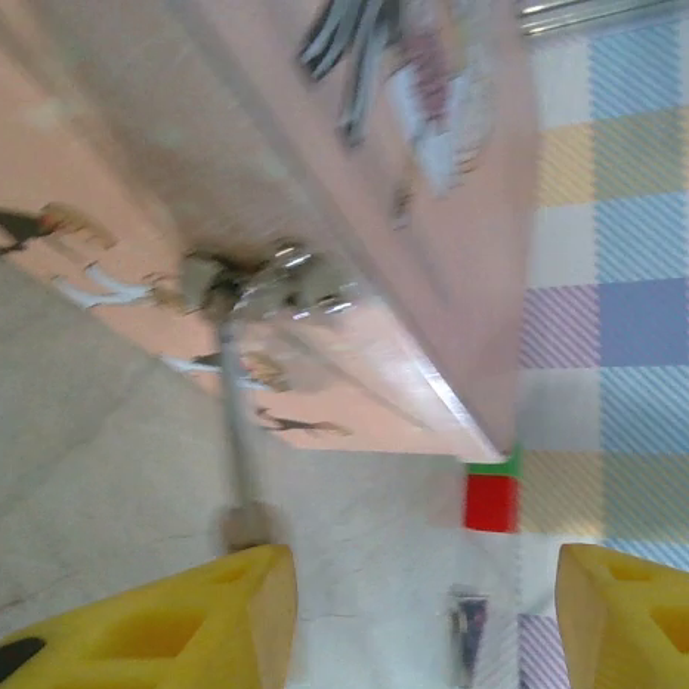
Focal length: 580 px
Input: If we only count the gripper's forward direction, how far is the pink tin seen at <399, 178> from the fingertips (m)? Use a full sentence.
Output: Only counting the approach direction, the pink tin seen at <399, 178> is forward of the fingertip plane by 0.061 m.
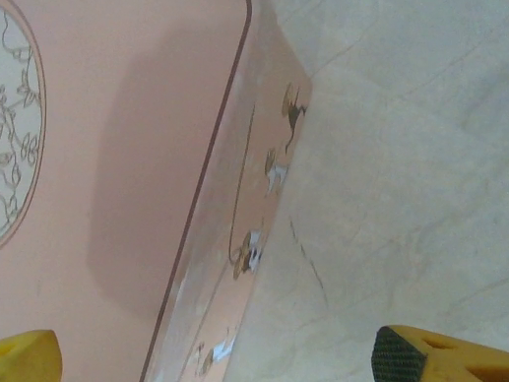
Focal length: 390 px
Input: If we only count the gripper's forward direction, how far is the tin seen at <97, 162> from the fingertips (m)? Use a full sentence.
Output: Only counting the approach direction, the tin seen at <97, 162> is forward of the fingertip plane by 0.048 m.
